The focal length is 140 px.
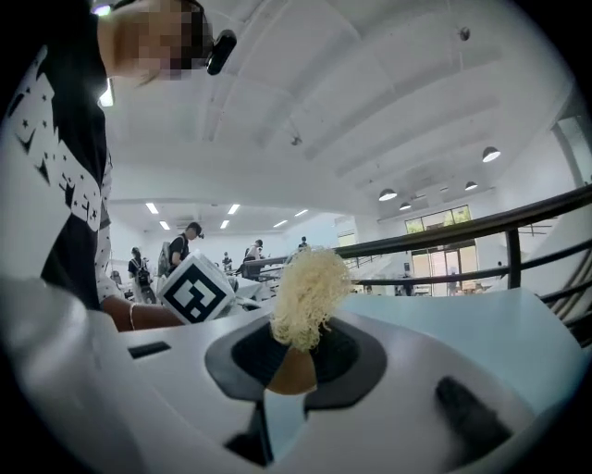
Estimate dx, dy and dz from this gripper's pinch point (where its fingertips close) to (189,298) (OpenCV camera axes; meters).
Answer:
(-0.106, 0.010, 0.008)

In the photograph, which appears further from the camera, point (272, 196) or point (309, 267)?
point (272, 196)

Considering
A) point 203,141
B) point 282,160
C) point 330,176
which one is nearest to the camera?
point 203,141

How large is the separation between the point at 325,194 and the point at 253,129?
2661mm

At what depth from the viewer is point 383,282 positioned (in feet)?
2.33

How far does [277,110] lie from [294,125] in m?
0.52

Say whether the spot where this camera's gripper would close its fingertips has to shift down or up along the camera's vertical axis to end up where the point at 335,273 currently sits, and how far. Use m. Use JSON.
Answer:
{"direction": "up", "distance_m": 0.033}

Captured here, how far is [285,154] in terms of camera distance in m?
3.30

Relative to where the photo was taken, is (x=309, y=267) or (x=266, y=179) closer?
(x=309, y=267)

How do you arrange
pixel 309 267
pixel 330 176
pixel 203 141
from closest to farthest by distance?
1. pixel 309 267
2. pixel 203 141
3. pixel 330 176

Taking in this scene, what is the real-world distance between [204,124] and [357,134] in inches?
134.21

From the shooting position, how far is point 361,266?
16.172 ft

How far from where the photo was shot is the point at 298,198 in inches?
142.72

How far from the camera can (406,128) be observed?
2528 mm

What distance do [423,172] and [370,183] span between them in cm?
210.3

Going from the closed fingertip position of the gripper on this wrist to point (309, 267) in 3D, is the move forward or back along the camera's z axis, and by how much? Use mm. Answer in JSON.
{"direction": "back", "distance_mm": 31}

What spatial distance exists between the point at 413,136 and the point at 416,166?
4.431 ft

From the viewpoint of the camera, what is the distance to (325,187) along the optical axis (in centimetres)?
415.5

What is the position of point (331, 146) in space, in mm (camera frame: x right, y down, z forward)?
(851, -2389, 3255)

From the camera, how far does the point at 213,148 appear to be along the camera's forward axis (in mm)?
2330

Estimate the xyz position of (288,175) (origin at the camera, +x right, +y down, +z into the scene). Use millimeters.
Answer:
(-287, -1585, 3395)

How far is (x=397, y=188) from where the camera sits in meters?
4.86

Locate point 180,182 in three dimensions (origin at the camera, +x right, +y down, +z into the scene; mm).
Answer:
(-2203, -1011, 2034)

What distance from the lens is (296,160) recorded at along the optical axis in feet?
11.46

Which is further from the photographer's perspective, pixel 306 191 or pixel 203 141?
pixel 306 191

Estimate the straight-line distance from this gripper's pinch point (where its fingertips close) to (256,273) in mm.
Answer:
2826

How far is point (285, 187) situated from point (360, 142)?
2.39 m
